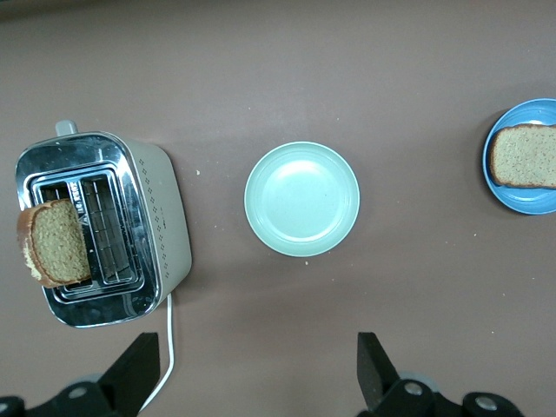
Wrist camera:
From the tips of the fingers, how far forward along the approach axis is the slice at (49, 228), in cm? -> 23.8
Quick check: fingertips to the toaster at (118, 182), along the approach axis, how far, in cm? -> 26.0
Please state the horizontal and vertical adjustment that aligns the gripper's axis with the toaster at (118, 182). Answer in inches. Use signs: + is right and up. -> -7.6, 3.0
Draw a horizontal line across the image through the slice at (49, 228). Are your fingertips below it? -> yes
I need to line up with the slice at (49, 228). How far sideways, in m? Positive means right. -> -0.268
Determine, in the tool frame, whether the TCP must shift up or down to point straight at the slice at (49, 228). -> up
